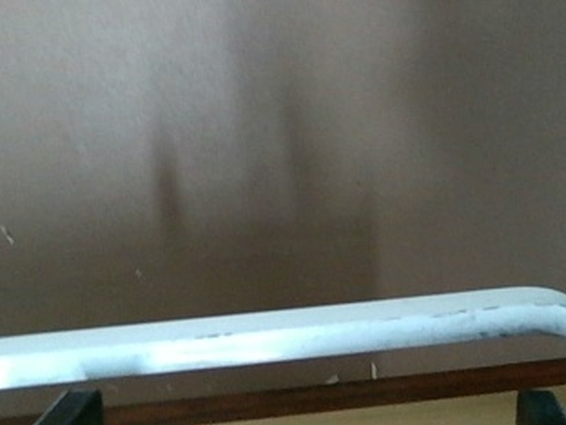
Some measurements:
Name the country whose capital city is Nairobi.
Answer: Kenya
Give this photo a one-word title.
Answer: Bar
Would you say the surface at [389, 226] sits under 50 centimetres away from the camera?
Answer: Yes
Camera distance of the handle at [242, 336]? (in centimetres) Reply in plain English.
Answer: Along the camera's viewing axis, the handle at [242, 336] is 15.5 centimetres out.
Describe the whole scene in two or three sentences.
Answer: A white, rounded bar with a few dark scuffs stretches across the lower part of the view, bending at its right end. Behind it is a smooth, brownish-grey surface with soft, blurry reflections or shadows. A dark reddish-brown strip and a tan area run along the bottom, with dark gripper tips at the lower corners.
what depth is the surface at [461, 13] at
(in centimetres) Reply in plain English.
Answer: The distance between the lens and the surface at [461, 13] is 26.7 centimetres.
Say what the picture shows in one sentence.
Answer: The picture shows a close-up of a scuffed white bar in front of a smooth brownish-grey surface, with dark gripper tips at the bottom corners.
